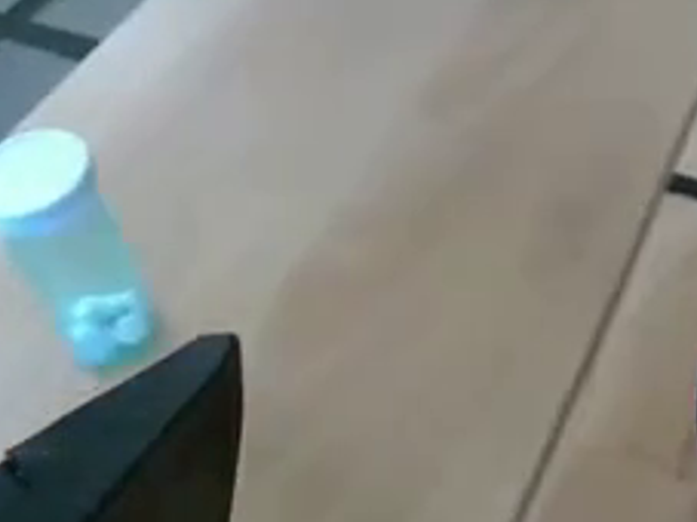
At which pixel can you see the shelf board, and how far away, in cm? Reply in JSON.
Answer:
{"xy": [425, 207], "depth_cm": 27.6}

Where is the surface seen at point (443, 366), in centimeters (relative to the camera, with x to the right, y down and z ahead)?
(2.3, 2.6, 24.3)

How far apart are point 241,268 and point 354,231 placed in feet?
0.106

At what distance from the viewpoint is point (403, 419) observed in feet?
0.772

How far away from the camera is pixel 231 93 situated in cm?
31.8

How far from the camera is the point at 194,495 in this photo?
0.089 metres

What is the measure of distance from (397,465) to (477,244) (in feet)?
0.221

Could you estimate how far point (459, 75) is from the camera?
0.309m

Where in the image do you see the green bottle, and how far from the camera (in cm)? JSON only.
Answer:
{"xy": [66, 244], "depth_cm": 22.4}

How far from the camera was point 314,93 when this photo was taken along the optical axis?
31.3cm

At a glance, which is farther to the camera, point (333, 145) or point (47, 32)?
point (47, 32)

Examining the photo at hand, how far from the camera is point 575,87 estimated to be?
0.982 ft

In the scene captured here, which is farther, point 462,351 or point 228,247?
point 228,247

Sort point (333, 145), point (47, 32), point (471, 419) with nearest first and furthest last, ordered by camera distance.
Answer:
point (471, 419), point (333, 145), point (47, 32)

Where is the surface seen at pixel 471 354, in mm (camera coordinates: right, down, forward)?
(30, 23, 244)

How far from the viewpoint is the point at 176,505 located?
84mm

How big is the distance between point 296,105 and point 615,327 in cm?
18.6

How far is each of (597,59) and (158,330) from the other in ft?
0.516

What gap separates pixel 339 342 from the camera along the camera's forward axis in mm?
252
